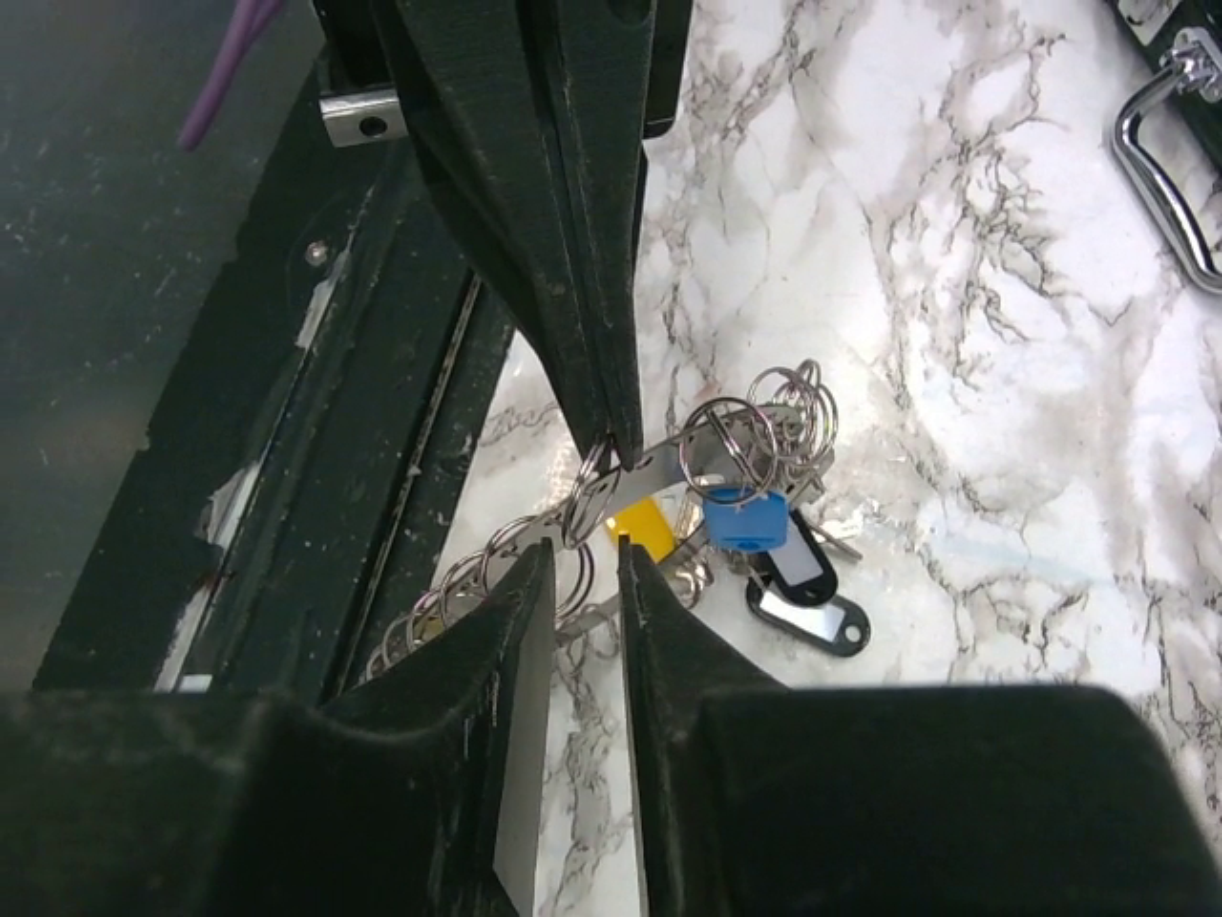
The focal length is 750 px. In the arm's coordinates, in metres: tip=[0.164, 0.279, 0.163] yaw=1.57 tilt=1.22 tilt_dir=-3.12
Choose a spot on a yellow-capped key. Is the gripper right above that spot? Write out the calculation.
Yellow-capped key: pixel (646, 520)
Where the gripper would land: (631, 647)
Offset right in the image ≈ 0.008 m
Offset up in the image ≈ 0.045 m
Image right, in the arm's axes = (cos(yaw), sin(yaw)) = (cos(1.57), sin(1.57)) = (0.001, 1.000)
Image up, in the arm's axes = (-sin(yaw), cos(yaw)) = (-1.000, 0.001)
Move = offset right × image right + offset up × image up = 0.008 × (0.001, 1.000) + 0.045 × (-1.000, 0.001) = (-0.045, 0.008) m
Target = tip + move = (0.164, 0.279) + (-0.045, 0.008) = (0.119, 0.287) m
Distance to move = √((-0.045)² + 0.008²) = 0.046 m
Lined up (within 0.02 m)? 0.046 ≥ 0.02, so no
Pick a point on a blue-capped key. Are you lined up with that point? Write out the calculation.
Blue-capped key: pixel (753, 526)
Where the gripper would land: (631, 647)
Offset right in the image ≈ 0.039 m
Offset up in the image ≈ 0.019 m
Image right, in the arm's axes = (cos(yaw), sin(yaw)) = (cos(1.57), sin(1.57)) = (0.001, 1.000)
Image up, in the arm's axes = (-sin(yaw), cos(yaw)) = (-1.000, 0.001)
Move = offset right × image right + offset up × image up = 0.039 × (0.001, 1.000) + 0.019 × (-1.000, 0.001) = (-0.019, 0.039) m
Target = tip + move = (0.164, 0.279) + (-0.019, 0.039) = (0.145, 0.318) m
Distance to move = √((-0.019)² + 0.039²) = 0.043 m
Lined up (within 0.02 m)? 0.043 ≥ 0.02, so no
